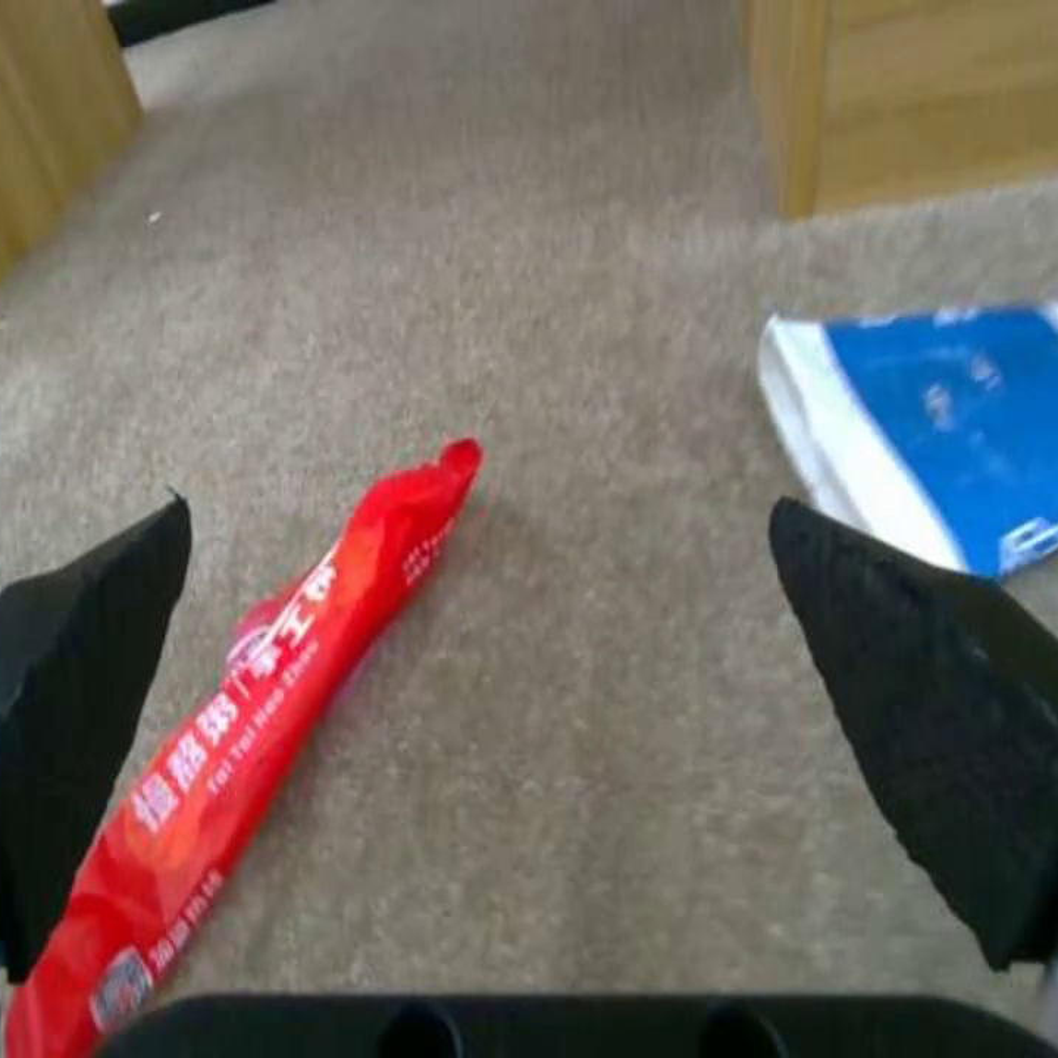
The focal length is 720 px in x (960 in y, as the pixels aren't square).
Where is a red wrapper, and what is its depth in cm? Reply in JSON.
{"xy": [307, 663], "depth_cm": 29.6}
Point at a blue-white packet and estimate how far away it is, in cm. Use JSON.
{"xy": [983, 426], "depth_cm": 26.2}
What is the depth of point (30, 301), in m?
0.670
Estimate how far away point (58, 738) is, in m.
0.086
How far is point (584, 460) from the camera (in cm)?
35.1
